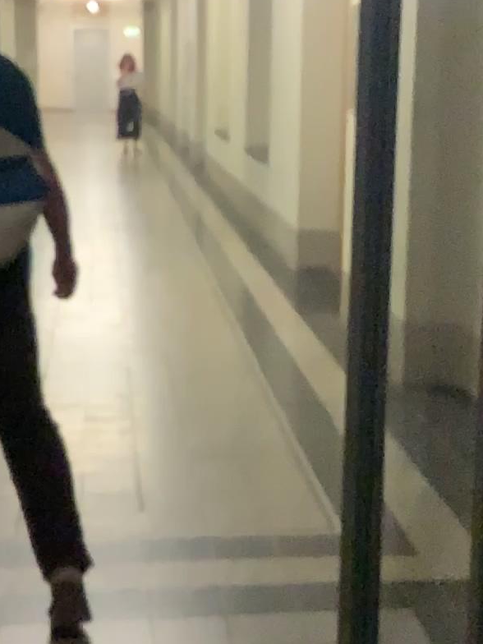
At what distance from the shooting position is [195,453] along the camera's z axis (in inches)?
193

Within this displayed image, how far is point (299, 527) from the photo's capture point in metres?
4.28

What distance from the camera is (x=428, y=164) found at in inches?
178

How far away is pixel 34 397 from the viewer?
3588 mm

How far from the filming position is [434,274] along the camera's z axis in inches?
176

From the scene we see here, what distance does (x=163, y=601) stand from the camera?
370 centimetres
